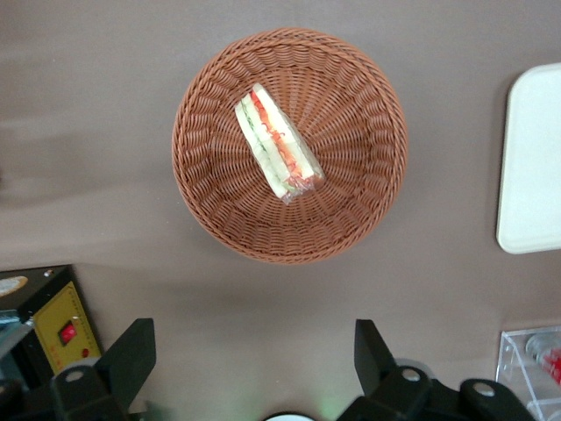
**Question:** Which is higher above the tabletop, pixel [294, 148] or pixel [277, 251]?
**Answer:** pixel [294, 148]

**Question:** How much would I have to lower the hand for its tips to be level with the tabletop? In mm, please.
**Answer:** about 341 mm

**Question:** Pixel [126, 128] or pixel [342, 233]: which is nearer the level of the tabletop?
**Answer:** pixel [126, 128]

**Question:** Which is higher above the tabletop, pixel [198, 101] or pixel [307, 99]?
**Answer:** pixel [198, 101]

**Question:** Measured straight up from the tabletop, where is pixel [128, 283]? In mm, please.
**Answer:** about 0 mm

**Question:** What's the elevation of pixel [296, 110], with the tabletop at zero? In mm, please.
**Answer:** about 19 mm

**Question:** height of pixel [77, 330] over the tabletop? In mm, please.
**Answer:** about 42 mm

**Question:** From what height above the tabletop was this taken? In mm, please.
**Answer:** about 476 mm

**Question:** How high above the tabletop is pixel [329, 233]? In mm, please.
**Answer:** about 35 mm

